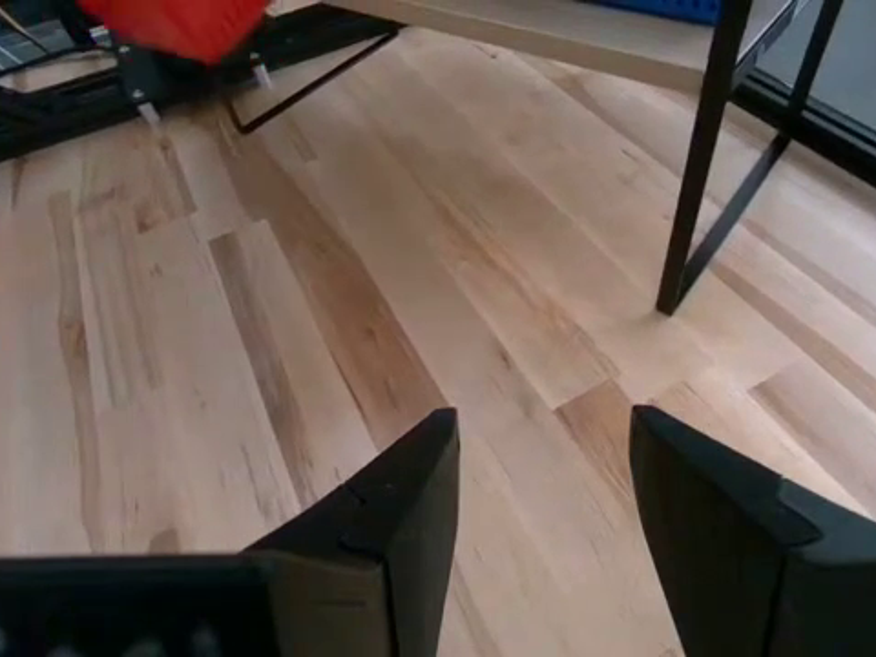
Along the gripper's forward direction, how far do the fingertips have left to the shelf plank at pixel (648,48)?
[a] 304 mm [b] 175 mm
b
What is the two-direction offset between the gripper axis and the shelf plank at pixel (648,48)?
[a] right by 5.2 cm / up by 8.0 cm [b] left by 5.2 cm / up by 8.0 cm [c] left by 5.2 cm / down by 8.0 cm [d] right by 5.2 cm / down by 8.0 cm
a
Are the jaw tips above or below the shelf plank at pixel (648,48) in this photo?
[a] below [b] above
a
